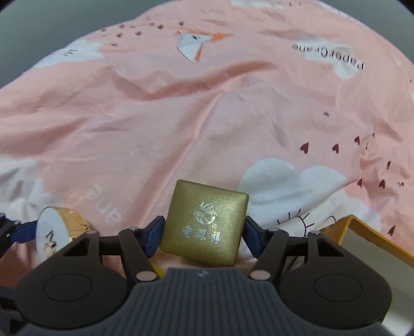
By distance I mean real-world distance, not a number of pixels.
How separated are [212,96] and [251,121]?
6.6 centimetres

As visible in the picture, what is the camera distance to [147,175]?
0.665ft

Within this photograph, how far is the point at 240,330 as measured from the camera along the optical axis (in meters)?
0.035

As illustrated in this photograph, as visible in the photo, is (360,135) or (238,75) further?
(238,75)

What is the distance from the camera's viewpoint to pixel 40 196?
6.43 inches

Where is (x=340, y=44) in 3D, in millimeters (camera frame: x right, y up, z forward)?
(303, 290, 278)

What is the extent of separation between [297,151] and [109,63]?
0.271 metres

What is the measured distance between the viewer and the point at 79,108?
0.648ft

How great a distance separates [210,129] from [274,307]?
7.66 inches

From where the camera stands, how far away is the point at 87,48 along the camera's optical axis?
0.767 feet

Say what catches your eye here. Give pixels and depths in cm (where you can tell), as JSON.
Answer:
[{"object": "open orange cardboard box", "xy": [373, 240]}, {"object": "square gold box", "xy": [204, 222], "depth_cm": 13.0}]

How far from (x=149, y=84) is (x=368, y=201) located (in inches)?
13.16

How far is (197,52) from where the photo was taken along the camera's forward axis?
0.285 meters

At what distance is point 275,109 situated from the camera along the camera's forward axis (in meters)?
0.215

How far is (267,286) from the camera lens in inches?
1.96

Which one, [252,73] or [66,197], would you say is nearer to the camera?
[66,197]

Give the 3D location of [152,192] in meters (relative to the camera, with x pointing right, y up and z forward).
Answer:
(-0.057, -0.019, 0.204)

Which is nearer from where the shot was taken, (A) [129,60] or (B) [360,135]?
(B) [360,135]
